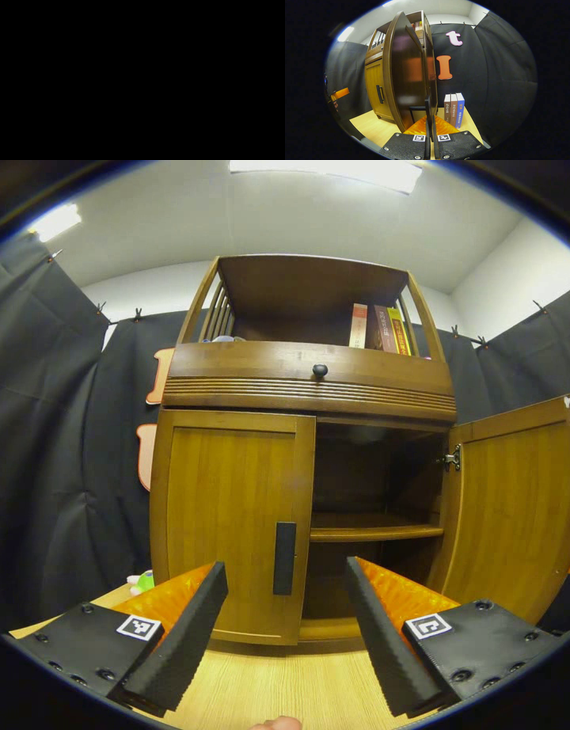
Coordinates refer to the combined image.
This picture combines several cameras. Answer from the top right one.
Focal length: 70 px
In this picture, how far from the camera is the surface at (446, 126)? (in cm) Somewhere near 8.3 cm.
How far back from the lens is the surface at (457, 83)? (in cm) Depth: 80.4 cm.
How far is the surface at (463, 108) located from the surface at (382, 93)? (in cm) Around 54.5 cm, point to point.
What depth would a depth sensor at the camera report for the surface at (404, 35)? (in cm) Close to 14.7 cm.
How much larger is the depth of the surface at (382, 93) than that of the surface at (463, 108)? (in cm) The surface at (382, 93) is farther by 8.1 cm.
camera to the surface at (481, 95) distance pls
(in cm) The depth is 71.0 cm.
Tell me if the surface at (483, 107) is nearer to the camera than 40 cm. No
